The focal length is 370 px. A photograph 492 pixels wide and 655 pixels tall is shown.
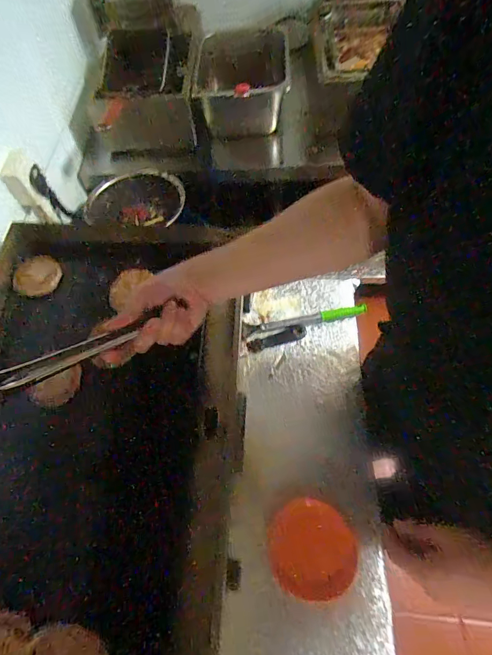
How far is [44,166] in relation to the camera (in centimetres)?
93.6

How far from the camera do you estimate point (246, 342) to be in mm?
803

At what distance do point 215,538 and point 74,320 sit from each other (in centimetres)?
49.7

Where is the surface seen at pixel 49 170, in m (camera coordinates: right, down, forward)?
(-0.528, -0.422, 0.953)

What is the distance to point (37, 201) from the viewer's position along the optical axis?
837mm

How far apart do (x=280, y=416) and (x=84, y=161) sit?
0.87 metres

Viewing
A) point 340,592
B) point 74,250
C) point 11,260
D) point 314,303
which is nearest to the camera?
point 340,592

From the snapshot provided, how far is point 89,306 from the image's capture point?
0.76 meters

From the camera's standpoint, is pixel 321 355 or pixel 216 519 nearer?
pixel 216 519

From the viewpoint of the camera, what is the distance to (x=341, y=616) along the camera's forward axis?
0.58 m

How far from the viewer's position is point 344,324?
0.82 meters

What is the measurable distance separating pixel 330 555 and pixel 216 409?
0.31 metres

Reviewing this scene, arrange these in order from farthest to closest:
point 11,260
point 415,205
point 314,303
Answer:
1. point 314,303
2. point 11,260
3. point 415,205

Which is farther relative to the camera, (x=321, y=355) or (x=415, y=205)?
(x=321, y=355)

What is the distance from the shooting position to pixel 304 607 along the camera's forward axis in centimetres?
58.7

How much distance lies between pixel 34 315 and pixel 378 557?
2.491 ft

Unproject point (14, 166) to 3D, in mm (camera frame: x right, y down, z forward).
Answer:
(-514, -357, 781)

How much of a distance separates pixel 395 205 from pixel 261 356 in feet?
1.38

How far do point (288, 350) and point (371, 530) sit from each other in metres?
0.36

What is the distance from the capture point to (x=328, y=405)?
74.7cm

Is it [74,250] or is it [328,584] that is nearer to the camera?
[328,584]

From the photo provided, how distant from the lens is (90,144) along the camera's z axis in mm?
980

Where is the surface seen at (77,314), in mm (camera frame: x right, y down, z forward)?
(-353, -27, 744)
